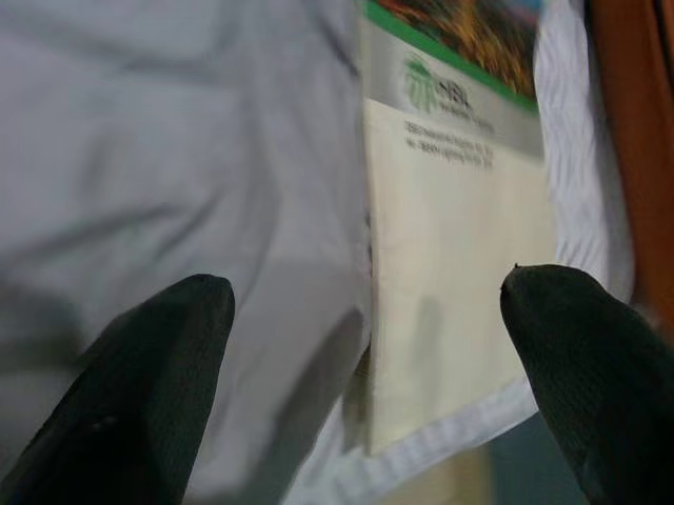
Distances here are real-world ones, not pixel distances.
distance from pixel (526, 147) to pixel (450, 100) is roughly 8.8 centimetres
Of pixel (526, 147) and pixel (27, 346), the shallower in depth is pixel (27, 346).
The camera is separated from pixel (285, 94) by 11.9 centimetres.
The straight-line distance between pixel (277, 35) and pixel (285, 94) is 1.6 centimetres.
The camera sees pixel (450, 100) at a depth of 18.4 centimetres.
